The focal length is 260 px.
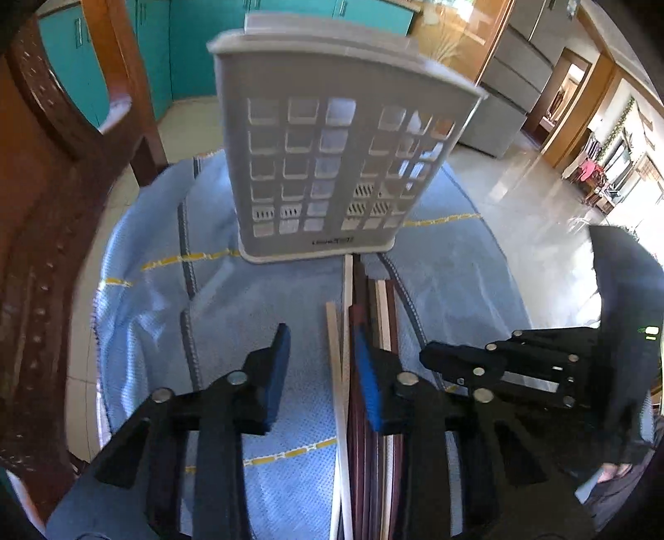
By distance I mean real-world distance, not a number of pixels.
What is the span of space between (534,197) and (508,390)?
2.170 meters

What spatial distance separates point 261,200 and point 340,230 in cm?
6.4

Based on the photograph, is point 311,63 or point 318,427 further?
point 318,427

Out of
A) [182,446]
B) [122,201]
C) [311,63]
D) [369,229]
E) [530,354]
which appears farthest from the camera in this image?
[122,201]

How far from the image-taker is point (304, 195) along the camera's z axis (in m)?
0.145

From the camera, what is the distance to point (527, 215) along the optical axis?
1.223 m

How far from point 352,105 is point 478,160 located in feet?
5.722

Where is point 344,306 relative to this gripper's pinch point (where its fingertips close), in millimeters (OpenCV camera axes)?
(15, -9, 42)

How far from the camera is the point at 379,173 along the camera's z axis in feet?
0.459

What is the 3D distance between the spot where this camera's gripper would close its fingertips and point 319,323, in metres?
0.035

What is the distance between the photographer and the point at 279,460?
0.115 metres

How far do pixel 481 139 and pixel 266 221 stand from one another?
5.974 feet

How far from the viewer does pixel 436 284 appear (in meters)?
0.207

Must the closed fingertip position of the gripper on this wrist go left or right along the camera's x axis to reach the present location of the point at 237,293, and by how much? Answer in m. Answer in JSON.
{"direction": "left", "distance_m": 0.058}

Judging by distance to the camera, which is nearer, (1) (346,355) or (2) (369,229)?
(1) (346,355)

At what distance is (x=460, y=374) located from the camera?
0.115m

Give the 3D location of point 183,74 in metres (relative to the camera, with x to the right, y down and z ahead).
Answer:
(-0.728, -1.012, 0.903)

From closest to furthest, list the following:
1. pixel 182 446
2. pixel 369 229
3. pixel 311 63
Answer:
pixel 182 446 → pixel 311 63 → pixel 369 229

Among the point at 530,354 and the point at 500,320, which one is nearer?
the point at 530,354

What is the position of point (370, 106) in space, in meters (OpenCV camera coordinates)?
(0.022, -0.074, 0.099)

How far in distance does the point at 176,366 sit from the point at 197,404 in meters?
0.085

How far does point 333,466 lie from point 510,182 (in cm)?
196.1

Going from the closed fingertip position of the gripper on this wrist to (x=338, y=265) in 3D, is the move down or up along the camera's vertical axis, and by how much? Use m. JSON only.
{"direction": "up", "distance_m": 0.037}

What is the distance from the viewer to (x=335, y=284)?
18.4 cm

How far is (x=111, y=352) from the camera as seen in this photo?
0.119m

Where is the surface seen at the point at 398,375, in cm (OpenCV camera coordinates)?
(2.6, 3.6, 7.8)

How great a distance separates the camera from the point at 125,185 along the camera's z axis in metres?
0.695
